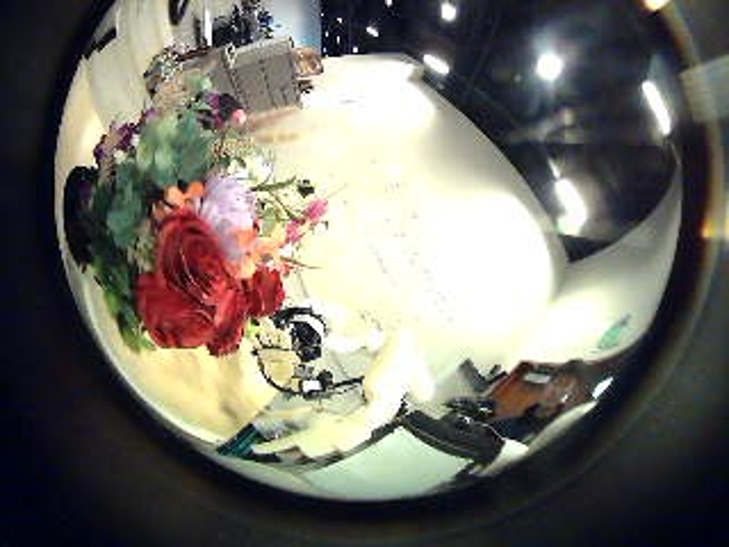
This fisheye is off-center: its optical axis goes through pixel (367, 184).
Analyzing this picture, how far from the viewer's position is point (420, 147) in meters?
2.040

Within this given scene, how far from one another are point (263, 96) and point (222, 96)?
3.432ft

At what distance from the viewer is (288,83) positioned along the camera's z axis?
1.767 m

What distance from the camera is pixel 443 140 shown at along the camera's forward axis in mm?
2175

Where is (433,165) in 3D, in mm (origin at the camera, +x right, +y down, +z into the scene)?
(769, -225, 1902)

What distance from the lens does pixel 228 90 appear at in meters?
1.429

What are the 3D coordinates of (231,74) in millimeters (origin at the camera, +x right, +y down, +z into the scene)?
(-1457, -1189, 1317)

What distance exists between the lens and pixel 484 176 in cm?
190.4

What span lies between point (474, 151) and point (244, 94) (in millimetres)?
3033

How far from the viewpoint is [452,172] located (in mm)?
1882

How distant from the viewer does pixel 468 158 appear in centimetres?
204.4

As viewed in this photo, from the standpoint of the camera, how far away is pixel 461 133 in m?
2.320

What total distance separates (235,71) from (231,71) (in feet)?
0.171

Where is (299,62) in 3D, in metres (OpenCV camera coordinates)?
(-0.819, -1.485, 1.733)

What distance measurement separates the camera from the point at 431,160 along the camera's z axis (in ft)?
6.366

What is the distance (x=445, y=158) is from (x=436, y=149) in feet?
0.547
